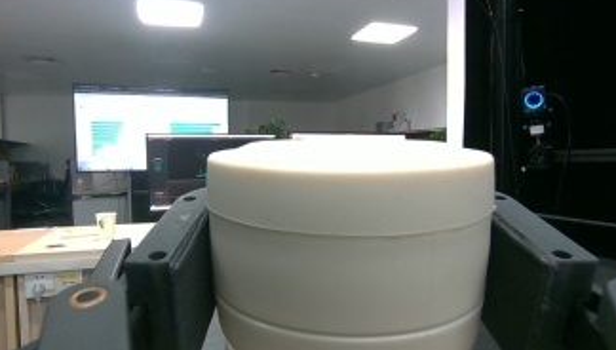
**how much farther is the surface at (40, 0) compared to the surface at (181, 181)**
Approx. 1.44 meters.

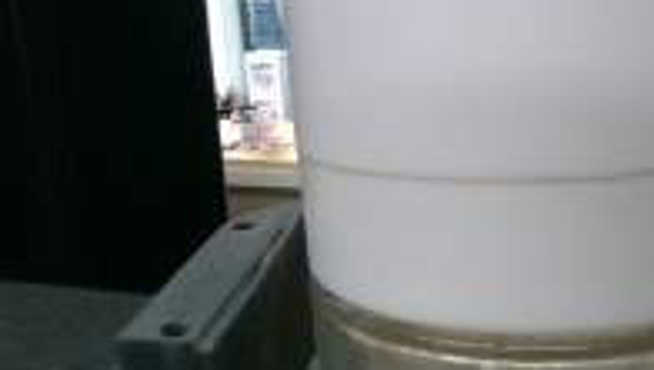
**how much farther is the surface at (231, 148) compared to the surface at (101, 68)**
Approx. 0.23 meters.

